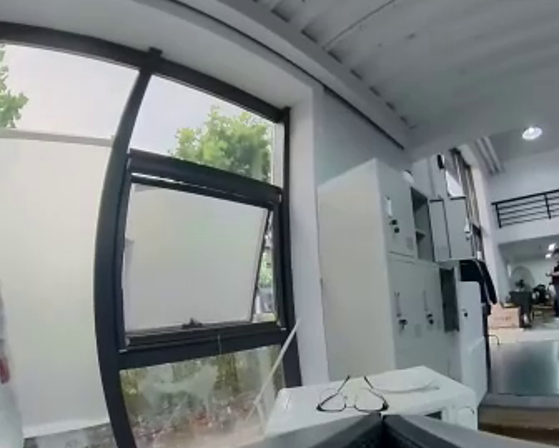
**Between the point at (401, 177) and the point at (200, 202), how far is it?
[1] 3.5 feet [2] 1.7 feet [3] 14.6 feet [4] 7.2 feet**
1

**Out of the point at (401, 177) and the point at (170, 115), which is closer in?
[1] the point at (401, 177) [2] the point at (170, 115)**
1

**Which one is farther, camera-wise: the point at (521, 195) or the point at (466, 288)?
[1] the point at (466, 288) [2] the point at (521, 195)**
2

